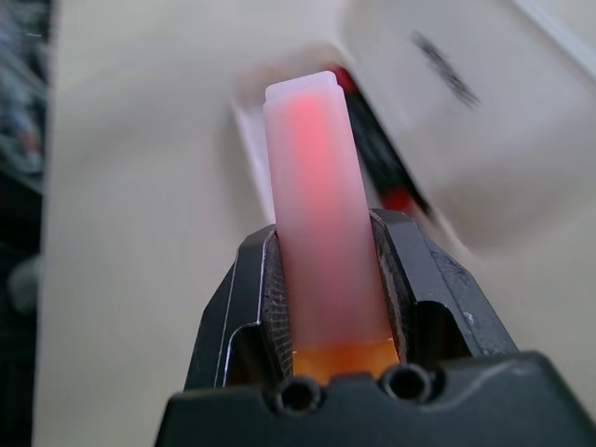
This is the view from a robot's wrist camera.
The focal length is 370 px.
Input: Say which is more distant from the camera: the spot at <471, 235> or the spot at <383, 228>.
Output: the spot at <471, 235>
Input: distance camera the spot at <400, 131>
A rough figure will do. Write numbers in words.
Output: twenty-two centimetres
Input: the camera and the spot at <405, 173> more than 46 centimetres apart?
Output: no
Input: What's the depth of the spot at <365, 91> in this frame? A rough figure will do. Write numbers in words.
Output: twenty-four centimetres
